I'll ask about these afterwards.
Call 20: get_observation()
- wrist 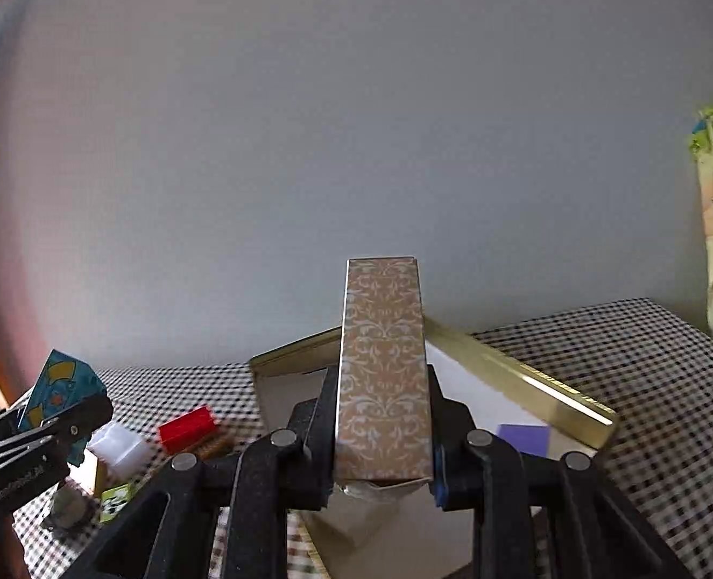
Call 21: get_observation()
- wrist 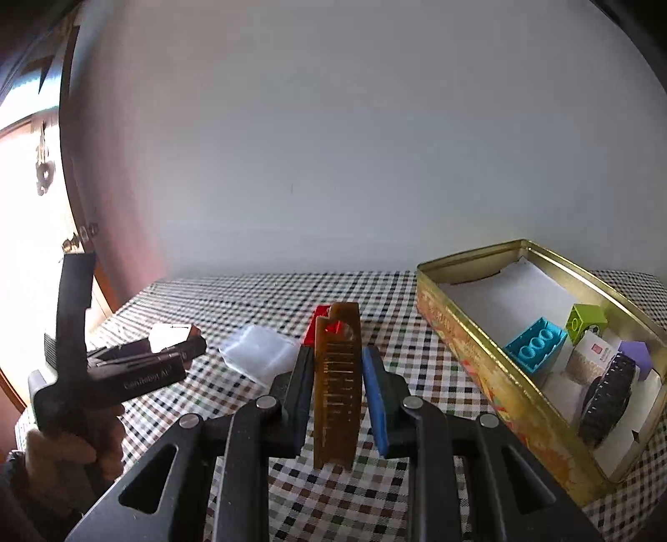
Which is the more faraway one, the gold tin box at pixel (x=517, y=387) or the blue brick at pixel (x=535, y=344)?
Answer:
The blue brick is further away.
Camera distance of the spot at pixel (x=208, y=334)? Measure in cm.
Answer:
30.0 centimeters or so.
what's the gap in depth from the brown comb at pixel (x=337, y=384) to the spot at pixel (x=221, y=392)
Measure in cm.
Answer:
I'd say 10.3 centimeters.
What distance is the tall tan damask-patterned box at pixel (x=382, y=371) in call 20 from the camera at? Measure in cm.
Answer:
The camera is 9.7 centimeters from the tall tan damask-patterned box at pixel (x=382, y=371) in call 20.
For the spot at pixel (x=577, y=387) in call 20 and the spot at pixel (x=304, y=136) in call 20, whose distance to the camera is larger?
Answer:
The spot at pixel (x=304, y=136) in call 20 is the farther one.
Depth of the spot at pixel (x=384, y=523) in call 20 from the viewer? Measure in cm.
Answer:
That's 17.0 centimeters.
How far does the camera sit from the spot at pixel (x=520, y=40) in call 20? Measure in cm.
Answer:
The camera is 26.8 centimeters from the spot at pixel (x=520, y=40) in call 20.
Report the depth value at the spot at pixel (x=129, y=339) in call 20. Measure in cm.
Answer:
Roughly 44.3 centimeters.
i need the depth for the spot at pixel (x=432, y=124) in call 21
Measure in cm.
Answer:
Roughly 24.9 centimeters.
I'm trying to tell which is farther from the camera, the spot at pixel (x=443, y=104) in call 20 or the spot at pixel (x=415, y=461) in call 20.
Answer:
The spot at pixel (x=443, y=104) in call 20 is the farther one.
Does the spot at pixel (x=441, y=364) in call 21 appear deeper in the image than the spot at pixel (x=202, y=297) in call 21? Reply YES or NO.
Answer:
NO
